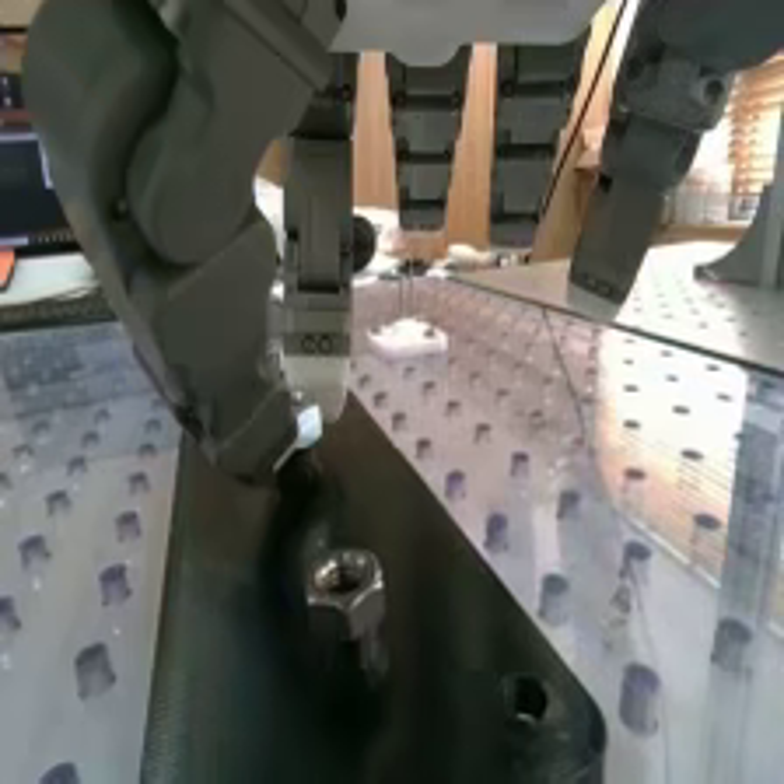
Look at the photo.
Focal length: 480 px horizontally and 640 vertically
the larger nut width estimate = 1.2 centimeters
